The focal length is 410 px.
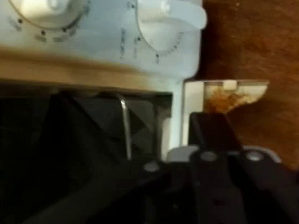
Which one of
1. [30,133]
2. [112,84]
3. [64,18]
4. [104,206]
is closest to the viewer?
[104,206]

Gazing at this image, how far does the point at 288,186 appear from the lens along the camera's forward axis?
4.21 inches

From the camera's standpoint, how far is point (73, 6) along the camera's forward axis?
0.512ft

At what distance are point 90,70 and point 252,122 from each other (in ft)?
0.396

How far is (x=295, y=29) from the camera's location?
9.35 inches

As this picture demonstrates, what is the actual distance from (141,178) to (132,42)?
8.8cm

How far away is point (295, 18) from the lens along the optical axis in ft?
0.780

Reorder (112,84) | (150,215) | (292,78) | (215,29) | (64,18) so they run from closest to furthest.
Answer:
(150,215)
(64,18)
(112,84)
(292,78)
(215,29)

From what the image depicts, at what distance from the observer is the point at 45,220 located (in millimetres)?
96

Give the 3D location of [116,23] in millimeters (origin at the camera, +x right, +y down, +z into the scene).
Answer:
(-15, -39, 176)

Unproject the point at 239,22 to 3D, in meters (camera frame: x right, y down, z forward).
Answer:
(0.057, -0.057, 0.260)

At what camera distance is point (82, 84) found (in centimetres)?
17.6

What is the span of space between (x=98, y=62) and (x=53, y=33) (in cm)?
2.6

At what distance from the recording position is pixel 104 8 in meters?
0.170

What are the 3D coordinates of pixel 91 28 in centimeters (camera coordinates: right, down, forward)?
(-2.4, -3.4, 16.5)

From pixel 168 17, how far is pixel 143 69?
0.089 ft

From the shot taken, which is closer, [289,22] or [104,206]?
[104,206]

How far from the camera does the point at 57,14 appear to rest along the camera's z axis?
141 mm

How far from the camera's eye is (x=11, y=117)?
33.9cm

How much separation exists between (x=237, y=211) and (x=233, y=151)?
4.2 centimetres

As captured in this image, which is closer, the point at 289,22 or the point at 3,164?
the point at 289,22

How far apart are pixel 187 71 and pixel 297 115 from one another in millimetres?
69
